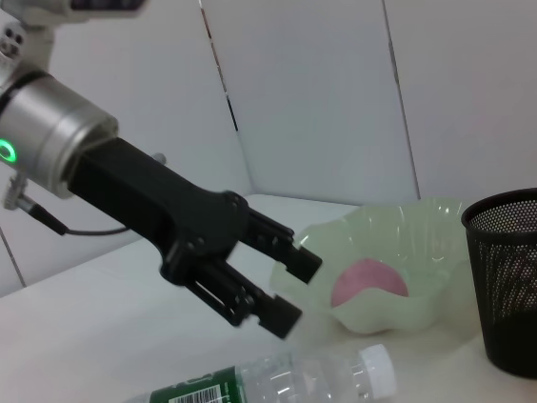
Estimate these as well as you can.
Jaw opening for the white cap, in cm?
1.6
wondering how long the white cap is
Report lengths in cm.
3.1
